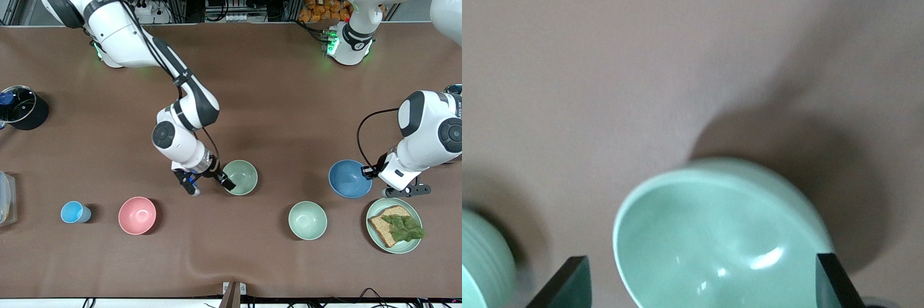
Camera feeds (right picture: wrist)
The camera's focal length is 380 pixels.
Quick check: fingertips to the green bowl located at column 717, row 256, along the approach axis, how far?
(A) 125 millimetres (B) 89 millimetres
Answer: (B) 89 millimetres
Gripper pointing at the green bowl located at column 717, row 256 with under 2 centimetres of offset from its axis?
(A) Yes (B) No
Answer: (B) No
